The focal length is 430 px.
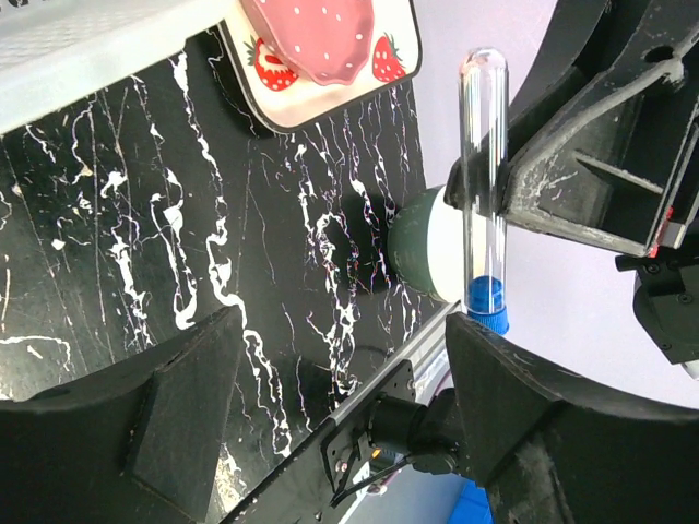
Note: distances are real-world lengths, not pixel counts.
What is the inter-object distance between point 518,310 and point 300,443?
1.486ft

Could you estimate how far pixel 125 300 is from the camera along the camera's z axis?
0.289 m

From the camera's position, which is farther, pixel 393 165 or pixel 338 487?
pixel 393 165

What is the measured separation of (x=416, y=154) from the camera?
2.062ft

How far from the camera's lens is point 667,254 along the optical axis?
0.226 metres

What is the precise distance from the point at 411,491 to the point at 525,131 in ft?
2.045

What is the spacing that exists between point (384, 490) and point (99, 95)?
547mm

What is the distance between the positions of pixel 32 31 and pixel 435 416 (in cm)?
45.9

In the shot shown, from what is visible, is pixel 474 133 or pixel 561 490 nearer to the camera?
pixel 561 490

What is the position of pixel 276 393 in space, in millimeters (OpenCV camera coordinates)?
(-71, 123, 408)

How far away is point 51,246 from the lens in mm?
253

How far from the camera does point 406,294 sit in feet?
2.011

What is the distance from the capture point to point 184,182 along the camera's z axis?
0.324 m

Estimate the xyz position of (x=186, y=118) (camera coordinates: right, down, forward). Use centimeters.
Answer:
(-12.6, -11.3, 32.4)

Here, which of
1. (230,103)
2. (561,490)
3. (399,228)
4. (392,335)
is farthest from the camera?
(392,335)

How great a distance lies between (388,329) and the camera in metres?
0.575

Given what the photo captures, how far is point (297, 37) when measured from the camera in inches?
15.70
